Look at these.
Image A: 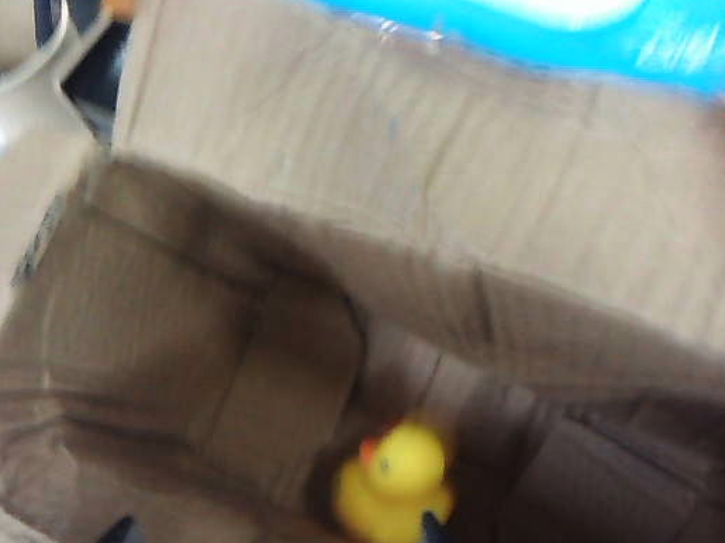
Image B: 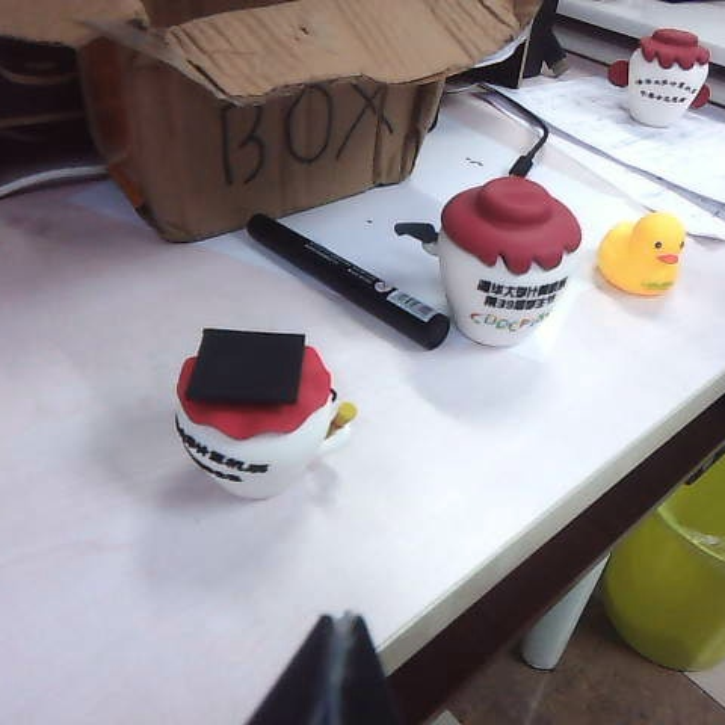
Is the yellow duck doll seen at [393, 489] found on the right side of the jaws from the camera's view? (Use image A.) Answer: Yes
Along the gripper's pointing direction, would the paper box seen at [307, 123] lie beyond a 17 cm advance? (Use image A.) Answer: No
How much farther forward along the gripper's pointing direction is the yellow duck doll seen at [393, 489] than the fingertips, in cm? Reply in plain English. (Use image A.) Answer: It's 9.5 cm.
